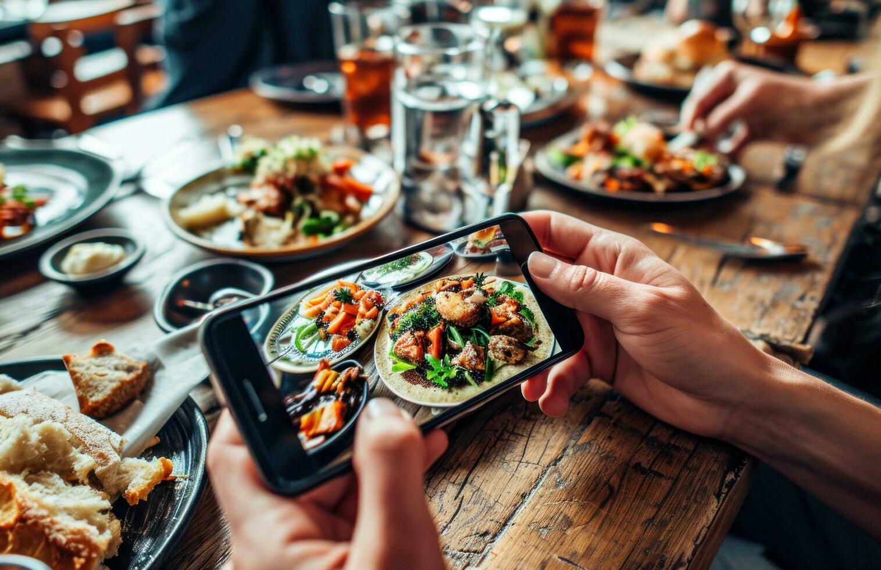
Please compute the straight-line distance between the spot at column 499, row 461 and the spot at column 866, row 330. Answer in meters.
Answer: Close to 0.346 m.
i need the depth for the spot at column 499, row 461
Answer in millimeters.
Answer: Approximately 442 mm.
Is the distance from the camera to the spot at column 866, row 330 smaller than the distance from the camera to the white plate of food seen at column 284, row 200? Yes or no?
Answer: Yes
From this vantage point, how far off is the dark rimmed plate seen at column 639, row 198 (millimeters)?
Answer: The camera is 688 mm from the dark rimmed plate seen at column 639, row 198.
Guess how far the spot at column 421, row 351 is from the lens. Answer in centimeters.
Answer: It's about 42.0 cm away.
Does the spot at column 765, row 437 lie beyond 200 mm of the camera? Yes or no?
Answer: Yes
